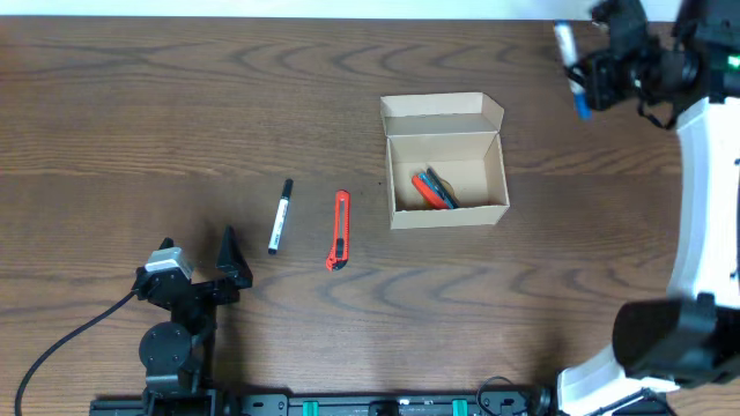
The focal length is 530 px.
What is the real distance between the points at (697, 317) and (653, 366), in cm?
8.5
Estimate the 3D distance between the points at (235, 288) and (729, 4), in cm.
65.1
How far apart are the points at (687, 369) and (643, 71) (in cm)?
31.8
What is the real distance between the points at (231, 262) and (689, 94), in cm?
54.0
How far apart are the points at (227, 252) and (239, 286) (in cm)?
6.1
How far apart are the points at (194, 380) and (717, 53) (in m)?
0.653
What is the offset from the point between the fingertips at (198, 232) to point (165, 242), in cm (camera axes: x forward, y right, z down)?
-0.5, -4.4, 1.3
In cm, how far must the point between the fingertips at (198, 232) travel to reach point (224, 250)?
7.4
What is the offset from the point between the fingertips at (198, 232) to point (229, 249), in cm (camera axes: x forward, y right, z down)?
-4.9, 5.7, 1.9
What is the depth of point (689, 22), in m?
0.533
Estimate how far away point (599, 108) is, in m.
0.637
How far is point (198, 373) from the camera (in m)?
0.641
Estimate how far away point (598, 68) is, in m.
0.619
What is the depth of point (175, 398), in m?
0.653
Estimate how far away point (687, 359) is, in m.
0.469
